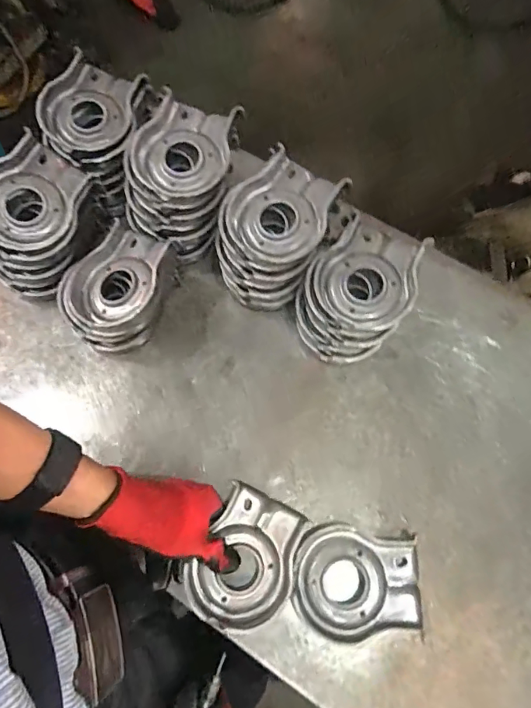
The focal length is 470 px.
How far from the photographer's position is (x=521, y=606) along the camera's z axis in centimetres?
46.0

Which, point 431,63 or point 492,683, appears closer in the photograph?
point 492,683

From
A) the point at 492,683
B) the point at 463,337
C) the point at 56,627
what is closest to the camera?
the point at 56,627

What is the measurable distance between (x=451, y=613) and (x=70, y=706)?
349 mm

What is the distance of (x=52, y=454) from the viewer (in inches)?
13.05

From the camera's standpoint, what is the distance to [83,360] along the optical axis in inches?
21.41

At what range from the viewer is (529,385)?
0.531m

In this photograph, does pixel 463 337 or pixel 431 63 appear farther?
pixel 431 63

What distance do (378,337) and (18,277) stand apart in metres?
0.412

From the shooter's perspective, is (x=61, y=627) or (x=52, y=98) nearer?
(x=61, y=627)

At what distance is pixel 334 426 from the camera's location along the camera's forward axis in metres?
0.520

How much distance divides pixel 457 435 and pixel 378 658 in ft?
0.778

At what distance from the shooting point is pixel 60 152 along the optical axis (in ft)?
1.778

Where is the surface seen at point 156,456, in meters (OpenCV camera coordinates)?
(-0.118, 0.111, 0.503)

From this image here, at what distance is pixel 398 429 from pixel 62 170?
1.598 ft

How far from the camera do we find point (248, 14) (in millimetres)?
1801

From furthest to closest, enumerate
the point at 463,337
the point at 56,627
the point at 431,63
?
the point at 431,63 > the point at 463,337 > the point at 56,627

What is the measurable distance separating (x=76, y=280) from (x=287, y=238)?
0.825ft

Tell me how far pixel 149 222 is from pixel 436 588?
495mm

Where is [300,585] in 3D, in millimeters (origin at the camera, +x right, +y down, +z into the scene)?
(34, 226, 455)

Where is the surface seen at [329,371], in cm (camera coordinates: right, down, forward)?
(7.4, 2.0, 53.7)

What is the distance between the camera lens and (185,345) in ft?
1.814

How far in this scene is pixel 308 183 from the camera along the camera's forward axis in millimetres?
508
